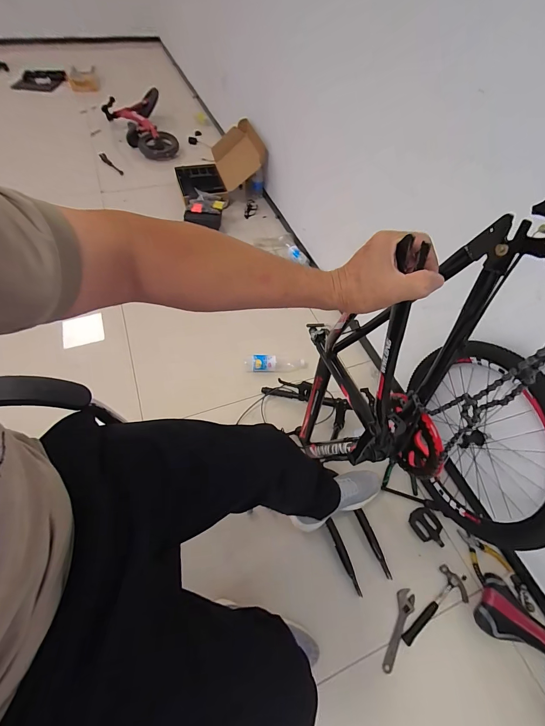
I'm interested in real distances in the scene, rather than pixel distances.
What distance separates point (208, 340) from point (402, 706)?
1.56m

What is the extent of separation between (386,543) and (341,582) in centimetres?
17.3

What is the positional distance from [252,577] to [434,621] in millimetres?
492

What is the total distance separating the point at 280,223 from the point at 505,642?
6.137 ft

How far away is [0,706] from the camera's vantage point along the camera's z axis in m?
0.31

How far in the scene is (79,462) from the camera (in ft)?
1.57

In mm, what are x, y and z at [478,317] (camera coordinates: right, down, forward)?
(281, -62, 440)

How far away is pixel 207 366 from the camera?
1863 mm

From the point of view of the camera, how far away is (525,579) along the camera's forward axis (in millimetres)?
898

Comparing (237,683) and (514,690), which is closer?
(237,683)

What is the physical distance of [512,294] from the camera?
0.73 metres

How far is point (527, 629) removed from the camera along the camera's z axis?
2.613 feet

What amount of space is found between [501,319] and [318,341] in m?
0.45

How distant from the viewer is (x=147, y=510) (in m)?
0.49

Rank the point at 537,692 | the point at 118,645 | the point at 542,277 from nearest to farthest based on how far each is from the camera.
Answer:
the point at 118,645, the point at 542,277, the point at 537,692

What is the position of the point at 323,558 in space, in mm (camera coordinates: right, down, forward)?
(146, 559, 922)

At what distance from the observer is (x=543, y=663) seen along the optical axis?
810 mm

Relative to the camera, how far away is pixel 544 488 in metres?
0.70

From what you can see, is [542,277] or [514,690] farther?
[514,690]

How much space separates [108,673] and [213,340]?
1.50 metres

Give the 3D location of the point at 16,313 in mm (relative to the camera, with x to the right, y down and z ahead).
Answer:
(-190, -37, 240)

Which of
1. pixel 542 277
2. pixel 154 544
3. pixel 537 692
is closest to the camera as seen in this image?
pixel 154 544

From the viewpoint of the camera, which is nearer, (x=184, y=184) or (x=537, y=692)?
(x=537, y=692)
